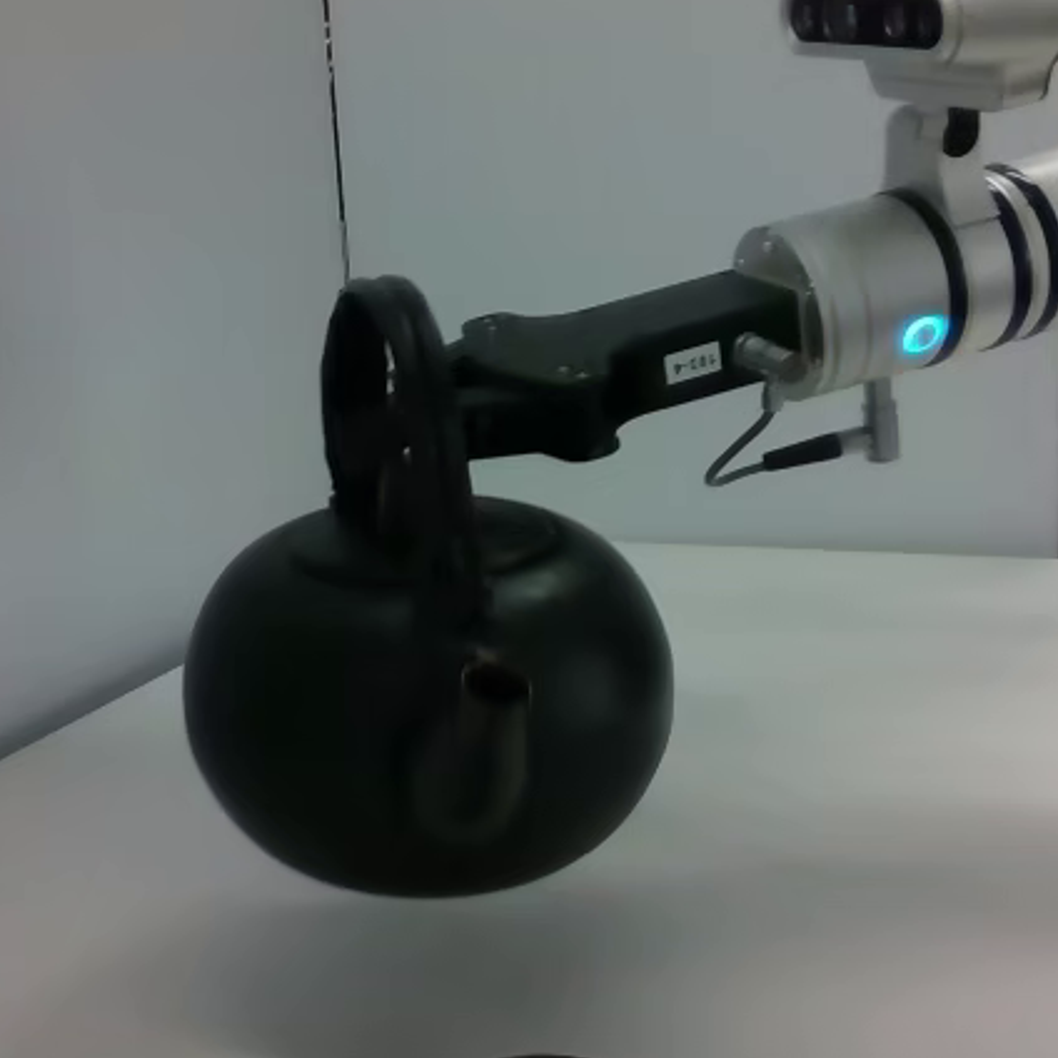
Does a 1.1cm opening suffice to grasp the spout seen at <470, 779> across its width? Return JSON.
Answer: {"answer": false}
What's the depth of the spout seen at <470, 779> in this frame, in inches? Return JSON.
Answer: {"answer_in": 13.9}
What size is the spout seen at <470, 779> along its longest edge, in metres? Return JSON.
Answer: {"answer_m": 0.044}
